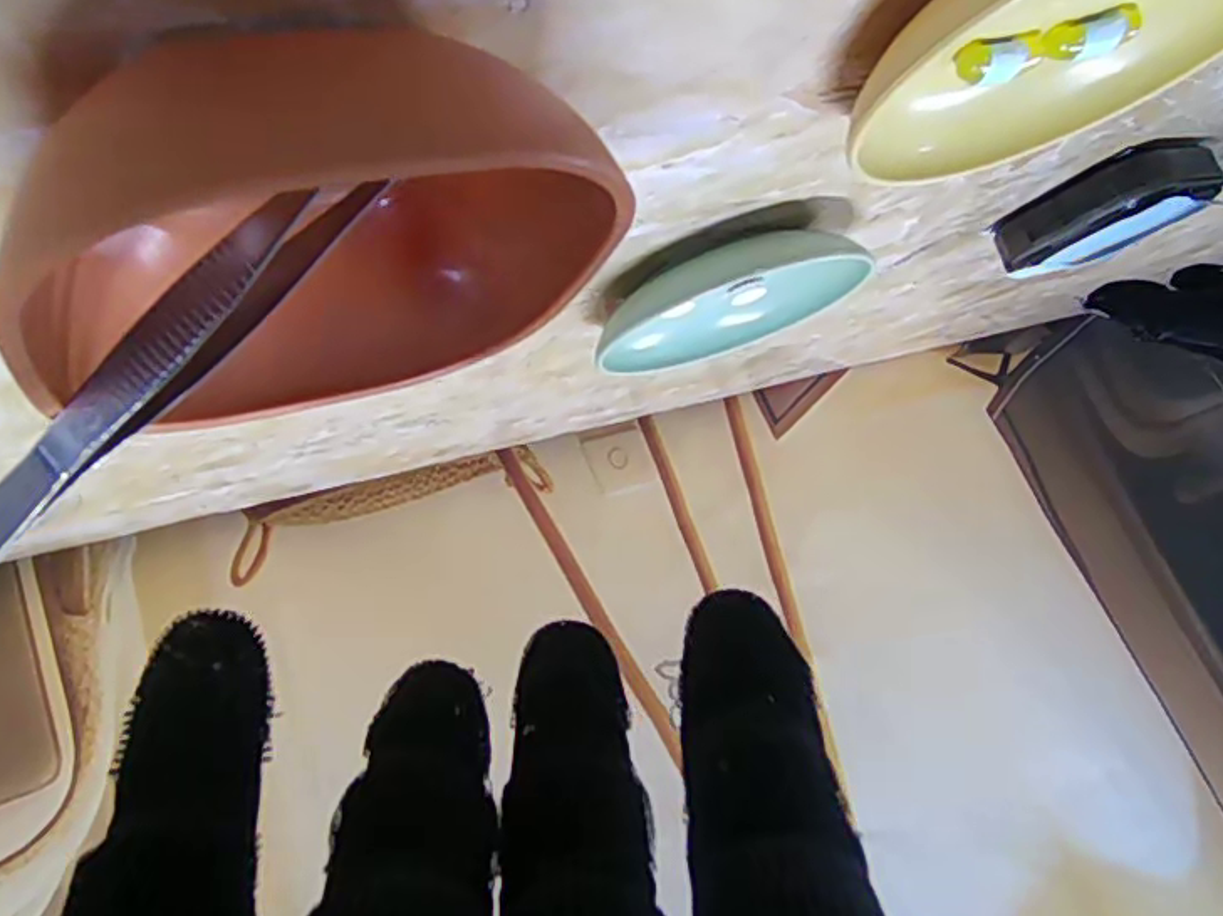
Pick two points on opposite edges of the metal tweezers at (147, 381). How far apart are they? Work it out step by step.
Real span ≈ 1.2 cm
Edge pixels: (113, 347), (171, 405)
Span in pixels = √((171 - 113)² + (405 - 347)²) = 82 px
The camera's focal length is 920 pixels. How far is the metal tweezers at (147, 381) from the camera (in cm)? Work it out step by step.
Distance = focal length · real span / span in pixels = 920 · 1.2 / 82 = 13.5 cm
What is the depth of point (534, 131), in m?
0.117
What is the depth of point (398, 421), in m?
0.394
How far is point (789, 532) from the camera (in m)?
0.622
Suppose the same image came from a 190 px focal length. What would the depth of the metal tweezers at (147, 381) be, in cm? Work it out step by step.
Distance = focal length · real span / span in pixels = 190 · 1.2 / 82 = 2.8 cm
